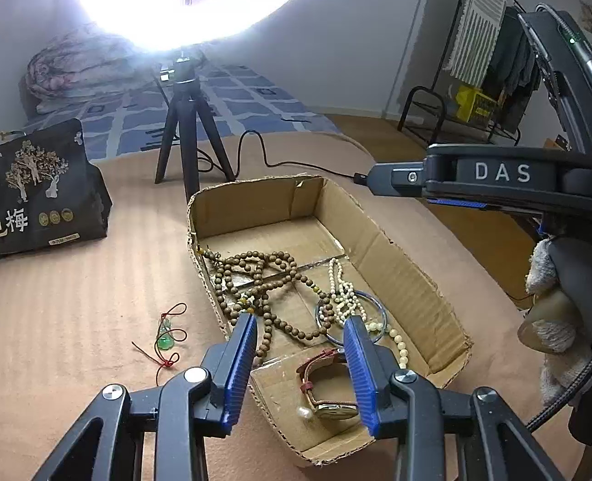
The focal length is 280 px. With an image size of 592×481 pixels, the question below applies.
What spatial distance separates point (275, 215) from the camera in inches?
13.21

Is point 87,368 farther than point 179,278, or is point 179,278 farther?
point 179,278

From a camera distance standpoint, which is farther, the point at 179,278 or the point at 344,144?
the point at 344,144

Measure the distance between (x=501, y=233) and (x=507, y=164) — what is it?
136.2cm

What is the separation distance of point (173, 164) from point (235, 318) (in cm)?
30.7

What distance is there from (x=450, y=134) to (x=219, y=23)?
233.9 centimetres

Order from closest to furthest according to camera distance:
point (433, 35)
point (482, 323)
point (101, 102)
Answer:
point (482, 323) < point (101, 102) < point (433, 35)

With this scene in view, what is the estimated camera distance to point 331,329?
0.809 ft

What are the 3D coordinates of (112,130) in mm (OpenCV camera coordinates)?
(-435, -265, 527)

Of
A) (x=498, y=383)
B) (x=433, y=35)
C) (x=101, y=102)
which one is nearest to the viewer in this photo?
(x=498, y=383)

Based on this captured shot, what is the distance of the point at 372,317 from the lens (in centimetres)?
26.3

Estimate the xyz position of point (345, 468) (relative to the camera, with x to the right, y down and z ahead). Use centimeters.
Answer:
(3.7, 17.3, 15.9)

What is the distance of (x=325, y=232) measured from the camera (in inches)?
13.41

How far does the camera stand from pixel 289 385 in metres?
0.201

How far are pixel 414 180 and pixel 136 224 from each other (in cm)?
31.7

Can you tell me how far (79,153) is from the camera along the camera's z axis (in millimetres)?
222

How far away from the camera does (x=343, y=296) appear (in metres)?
0.270

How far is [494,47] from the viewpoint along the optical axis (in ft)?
4.208

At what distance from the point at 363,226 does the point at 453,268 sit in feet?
0.544

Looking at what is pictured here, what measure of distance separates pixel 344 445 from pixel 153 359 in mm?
164

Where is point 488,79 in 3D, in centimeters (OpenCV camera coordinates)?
(151.4, -129.3, 156.7)

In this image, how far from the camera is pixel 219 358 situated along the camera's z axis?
0.087 m
